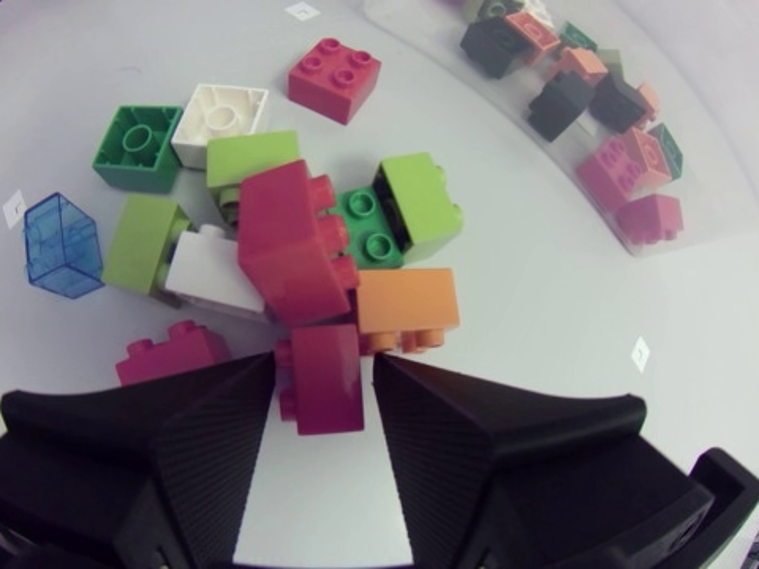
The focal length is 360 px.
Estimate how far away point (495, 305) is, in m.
0.14
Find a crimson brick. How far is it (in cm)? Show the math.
Location: (324, 380)
Endpoints: (292, 382), (359, 377)
Size in pixels = sqrt((359 - 292)^2 + (382 - 377)^2) = 67 px
Physical size ≈ 1.8 cm
Depth = focal length * physical size / size in pixels = 360 * 1.8 / 67 = 9.7 cm
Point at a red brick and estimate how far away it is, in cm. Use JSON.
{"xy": [331, 76], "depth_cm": 14.1}
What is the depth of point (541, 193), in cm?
15.7
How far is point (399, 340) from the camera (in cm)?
10.7
